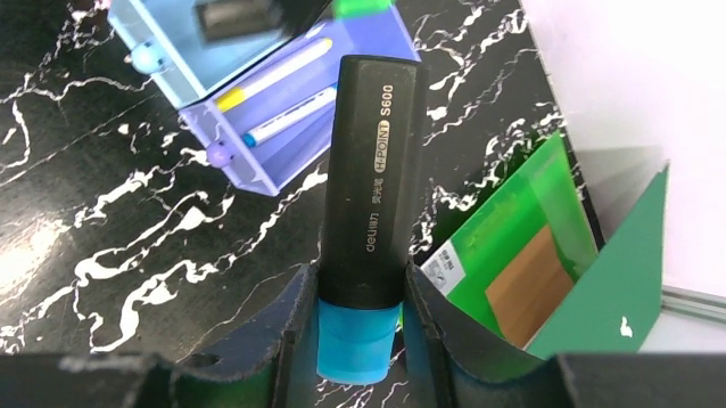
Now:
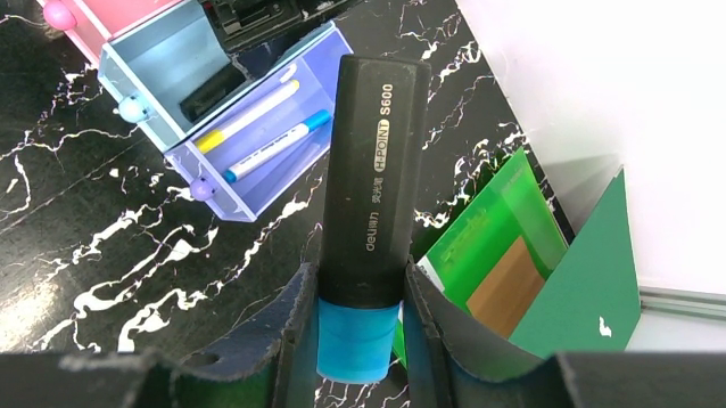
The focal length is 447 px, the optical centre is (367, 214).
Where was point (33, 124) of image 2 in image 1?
[34, 68]
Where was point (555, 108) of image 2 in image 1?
[601, 91]
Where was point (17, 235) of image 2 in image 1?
[14, 192]
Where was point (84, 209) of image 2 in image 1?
[89, 167]
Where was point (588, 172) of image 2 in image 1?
[627, 163]
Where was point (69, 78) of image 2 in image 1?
[77, 17]
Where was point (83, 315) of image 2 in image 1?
[85, 283]
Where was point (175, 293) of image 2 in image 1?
[184, 265]
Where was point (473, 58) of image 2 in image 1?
[518, 28]
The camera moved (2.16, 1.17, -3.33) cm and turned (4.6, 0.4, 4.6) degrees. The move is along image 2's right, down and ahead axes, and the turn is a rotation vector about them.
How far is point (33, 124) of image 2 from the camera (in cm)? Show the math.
In image 1: (34, 68)
Lens distortion: small
Without the rotation = (34, 68) rotated by (-4.6, -0.4, -4.6) degrees = (27, 133)
Disparity in y = 133 - 124 = 9 px, too small to triangulate
Depth ~ 32.1 cm
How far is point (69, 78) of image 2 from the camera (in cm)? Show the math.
In image 1: (77, 17)
Lens distortion: small
Without the rotation = (77, 17) rotated by (-4.6, -0.4, -4.6) degrees = (68, 81)
Disparity in y = 81 - 78 = 3 px, too small to triangulate
Depth ~ 33.4 cm
